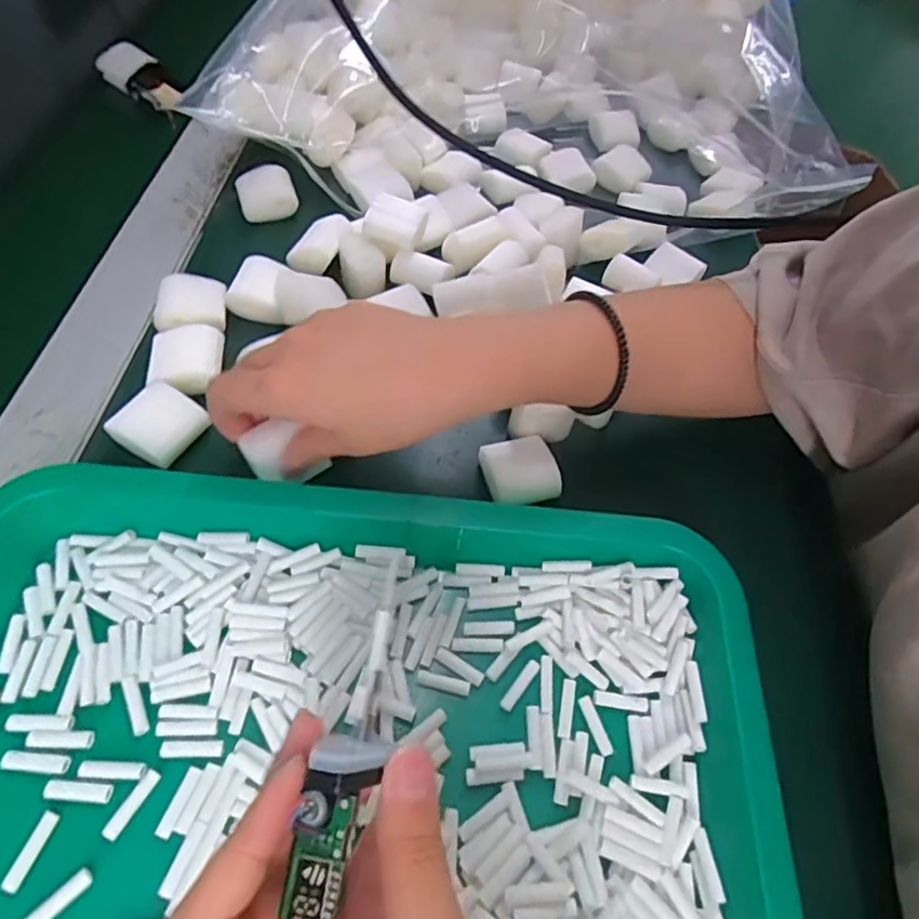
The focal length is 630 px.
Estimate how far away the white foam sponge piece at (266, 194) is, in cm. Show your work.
Edges: (259, 165), (276, 222)
True size ≈ 4.1 cm
Size in pixels = √((276 - 259)² + (222 - 165)²) = 59 px
Depth = focal length × true size / size in pixels = 630 × 4.1 / 59 = 43.8 cm
